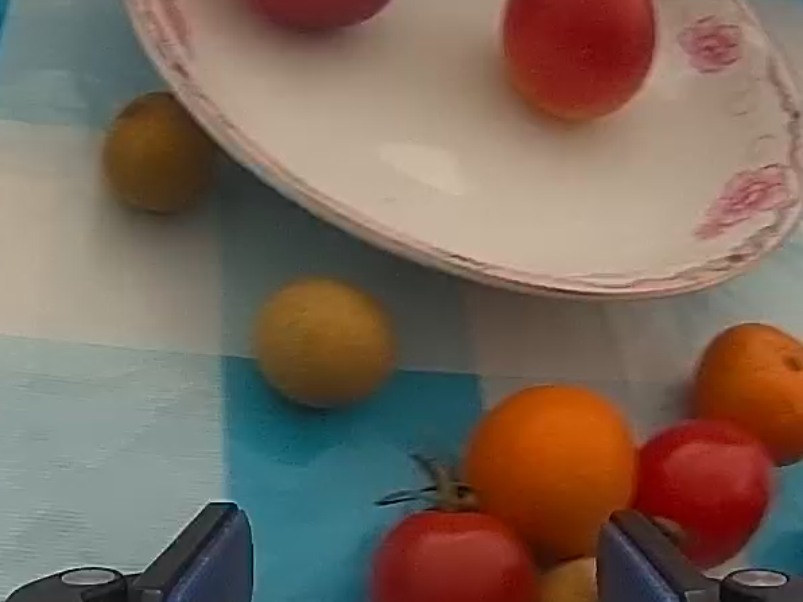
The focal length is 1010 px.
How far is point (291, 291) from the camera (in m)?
0.187
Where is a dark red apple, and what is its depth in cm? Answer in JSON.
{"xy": [574, 11], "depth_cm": 24.3}
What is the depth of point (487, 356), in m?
0.220
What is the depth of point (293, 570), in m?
0.175
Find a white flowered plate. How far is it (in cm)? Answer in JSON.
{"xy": [395, 127], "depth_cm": 24.4}
